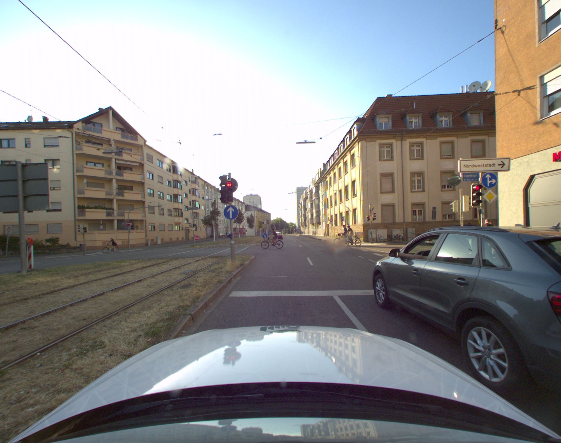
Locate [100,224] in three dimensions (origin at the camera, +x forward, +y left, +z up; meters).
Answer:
(32.17, 23.73, -0.45)

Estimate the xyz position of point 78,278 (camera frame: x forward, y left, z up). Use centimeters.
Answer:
(851, 711, -200)

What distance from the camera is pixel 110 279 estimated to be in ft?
27.0

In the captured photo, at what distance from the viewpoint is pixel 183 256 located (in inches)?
620

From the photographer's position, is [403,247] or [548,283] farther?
[403,247]

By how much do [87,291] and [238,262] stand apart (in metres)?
5.03

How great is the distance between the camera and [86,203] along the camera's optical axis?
108 ft

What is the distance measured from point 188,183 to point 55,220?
89.3 feet

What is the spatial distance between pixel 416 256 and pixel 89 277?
1046 cm

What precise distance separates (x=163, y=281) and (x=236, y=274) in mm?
2311

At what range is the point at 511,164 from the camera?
34.1 feet

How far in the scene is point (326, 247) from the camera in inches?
812

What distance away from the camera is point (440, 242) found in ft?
11.1

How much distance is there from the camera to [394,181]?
27.6m

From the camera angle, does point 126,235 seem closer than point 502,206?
No

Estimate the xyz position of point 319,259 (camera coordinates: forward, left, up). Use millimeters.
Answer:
(12982, -2025, -1980)

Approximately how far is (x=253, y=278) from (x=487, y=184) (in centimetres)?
929

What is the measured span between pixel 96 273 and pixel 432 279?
11289 millimetres

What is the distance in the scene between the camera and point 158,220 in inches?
1642

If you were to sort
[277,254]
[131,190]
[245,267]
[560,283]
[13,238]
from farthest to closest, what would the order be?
[131,190], [13,238], [277,254], [245,267], [560,283]

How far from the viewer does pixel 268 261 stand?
1207 cm

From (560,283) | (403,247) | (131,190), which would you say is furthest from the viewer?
(131,190)

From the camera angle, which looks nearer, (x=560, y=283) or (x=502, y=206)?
(x=560, y=283)
